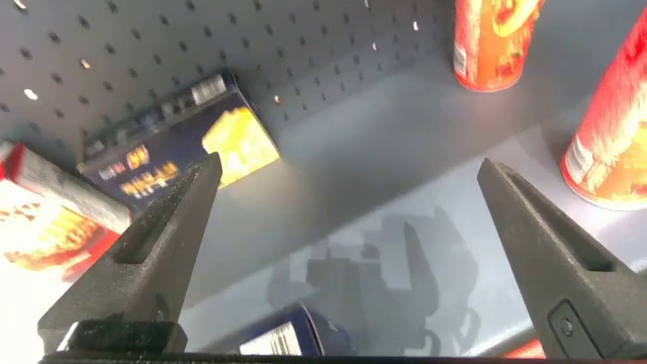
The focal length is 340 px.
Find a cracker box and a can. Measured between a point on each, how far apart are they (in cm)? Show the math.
Cracker box: at (203, 122), depth ≈ 31.5 cm
Can: at (495, 21), depth ≈ 28.8 cm
Difference across the image ≈ 27.5 cm
Depth difference = 31.5 - 28.8 = 2.7 cm
Total distance = sqrt(difference across the image^2 + depth difference^2) = sqrt(27.5^2 + 2.7^2) = 27.6 cm
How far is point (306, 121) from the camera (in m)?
0.406
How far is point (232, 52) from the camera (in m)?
0.318
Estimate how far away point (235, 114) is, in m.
0.322
